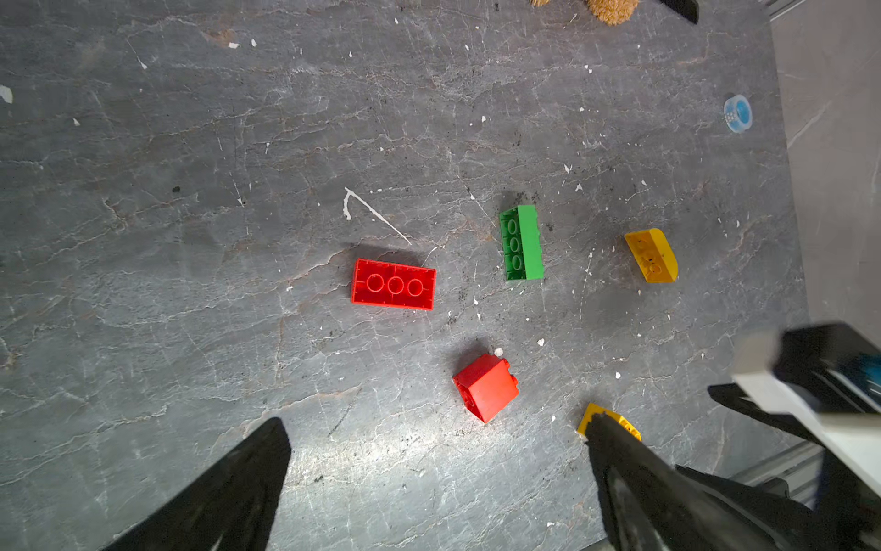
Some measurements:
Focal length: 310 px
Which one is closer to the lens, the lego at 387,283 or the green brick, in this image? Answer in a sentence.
Comparing the lego at 387,283 with the green brick, the nearer to the camera is the lego.
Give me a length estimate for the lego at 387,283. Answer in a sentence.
The longest visible dimension of the lego at 387,283 is 64 millimeters.
